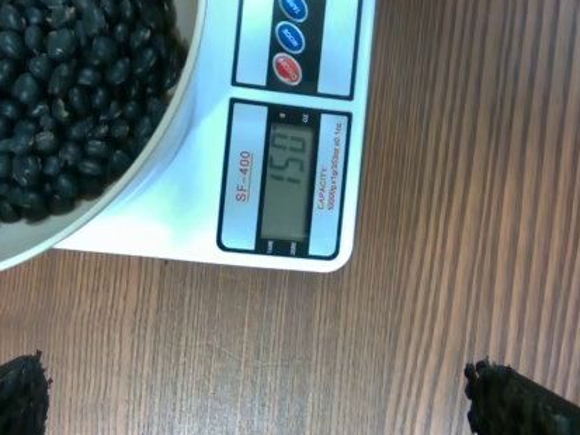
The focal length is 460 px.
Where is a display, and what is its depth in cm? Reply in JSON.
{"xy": [285, 206], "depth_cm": 20.4}
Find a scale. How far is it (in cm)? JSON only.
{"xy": [247, 205], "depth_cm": 20.3}
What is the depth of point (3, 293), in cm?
22.5
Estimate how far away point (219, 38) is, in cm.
19.9
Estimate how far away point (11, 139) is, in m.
0.17
